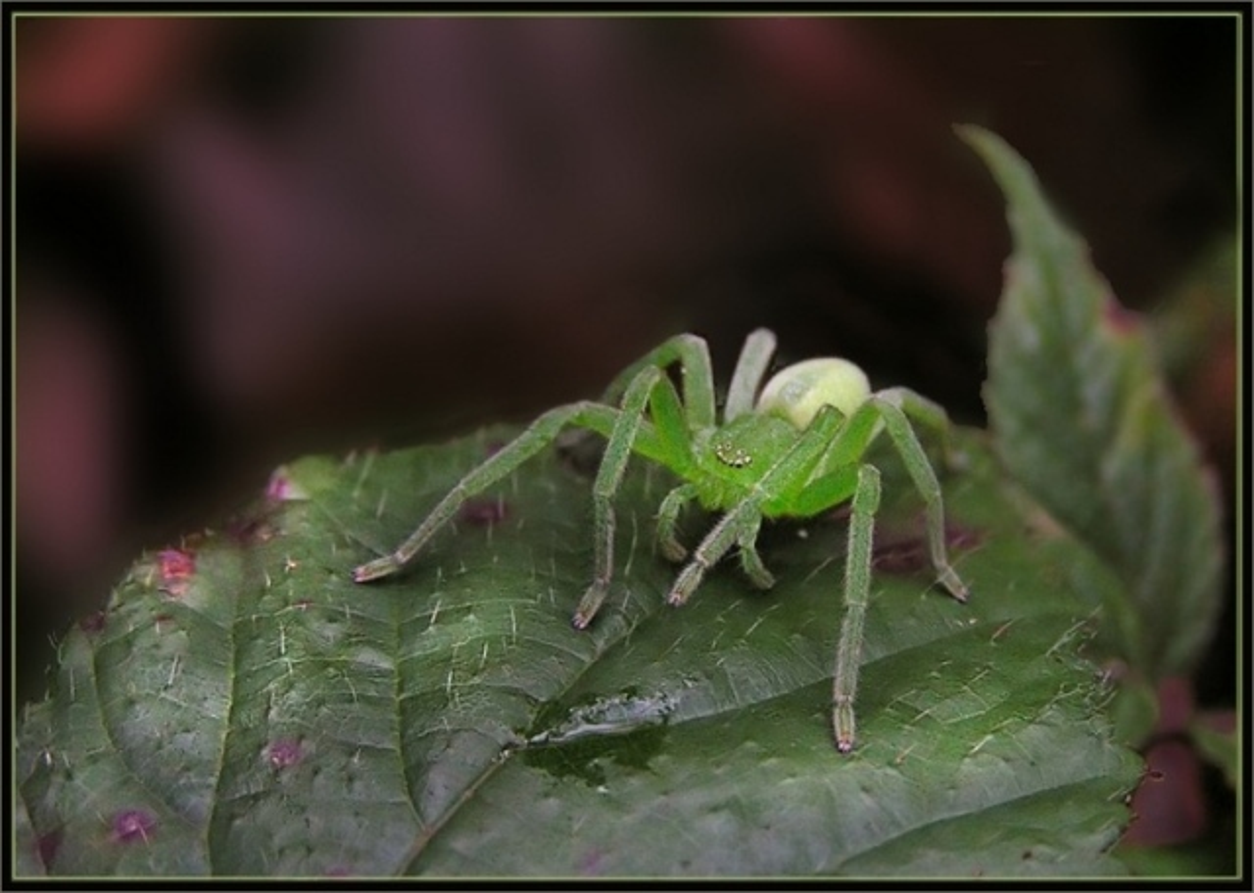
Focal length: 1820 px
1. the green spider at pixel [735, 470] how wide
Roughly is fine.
3 cm
